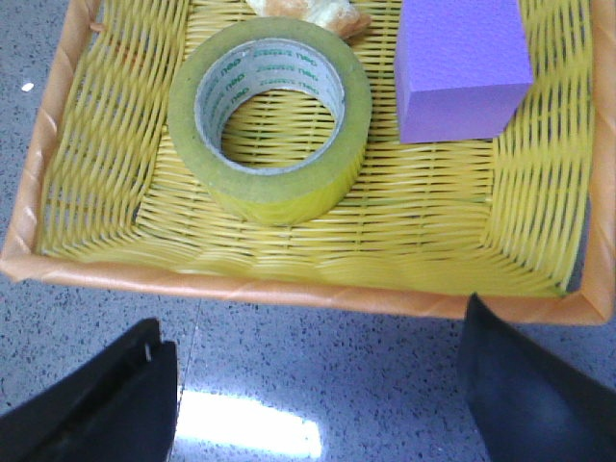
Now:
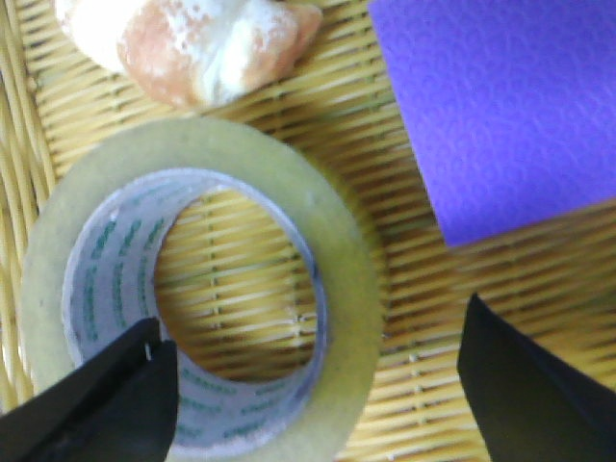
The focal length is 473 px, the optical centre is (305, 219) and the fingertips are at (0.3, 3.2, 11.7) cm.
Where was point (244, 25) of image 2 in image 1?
[335, 5]
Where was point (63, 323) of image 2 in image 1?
[196, 92]
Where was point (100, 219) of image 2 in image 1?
[238, 51]
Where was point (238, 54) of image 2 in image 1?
[328, 15]
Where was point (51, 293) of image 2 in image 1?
[196, 75]
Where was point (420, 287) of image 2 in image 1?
[379, 168]
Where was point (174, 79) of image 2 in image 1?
[294, 12]
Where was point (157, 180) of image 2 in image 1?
[276, 42]
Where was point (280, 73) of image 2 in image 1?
[343, 35]
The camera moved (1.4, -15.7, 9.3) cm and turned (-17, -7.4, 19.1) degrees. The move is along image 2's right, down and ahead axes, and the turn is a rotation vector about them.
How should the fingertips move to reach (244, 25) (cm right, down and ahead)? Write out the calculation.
Same point in image 1: (335, 5)
Lens distortion: small
With the camera's turn undone = (335, 5) rotated by (17, 7.4, -19.1) degrees = (294, -206)
Disparity in y = -206 - 25 = -231 px
Pixels from centre = -206 - 219 = -425 px
Depth = (focal length × move down - pixels from centre × move ahead) / disparity = (473 × (-15.7) - (-425) × 9.3) / (-231) = (-7426.1 - (-3952.5)) / (-231) = -3473.6 / (-231) = 15.0 cm
Right of the camera = (x - centre x) × depth / focal length = (244 - 305) × 15.0 / 473 = -1.9 cm
Down from the camera = (y - centre y) × depth / focal length = (25 - 219) × 15.0 / 473 = -6.2 cm
From the fingertips = (right, down, depth) - fingertips = (-1.9, -6.2, 15.0) - (0.3, 3.2, 11.7) = (-2.2, -9.4, 3.3) cm
If I closed now, would that point be between the fingertips? no
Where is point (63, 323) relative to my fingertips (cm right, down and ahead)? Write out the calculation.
Same point in image 1: (196, 92)
Lens distortion: small
With the camera's turn undone = (196, 92) rotated by (17, 7.4, -19.1) degrees = (186, -28)
Disparity in y = -28 - 323 = -351 px
Pixels from centre = -28 - 219 = -247 px
Depth = (focal length × move down - pixels from centre × move ahead) / disparity = (473 × (-15.7) - (-247) × 9.3) / (-351) = (-7426.1 - (-2297.1)) / (-351) = -5129 / (-351) = 14.6 cm
Right of the camera = (x - centre x) × depth / focal length = (63 - 305) × 14.6 / 473 = -7.5 cm
Down from the camera = (y - centre y) × depth / focal length = (323 - 219) × 14.6 / 473 = 3.2 cm
From the fingertips = (right, down, depth) - fingertips = (-7.5, 3.2, 14.6) - (0.3, 3.2, 11.7) = (-7.8, 0.0, 2.9) cm
If I closed now, would that point be between the fingertips? no
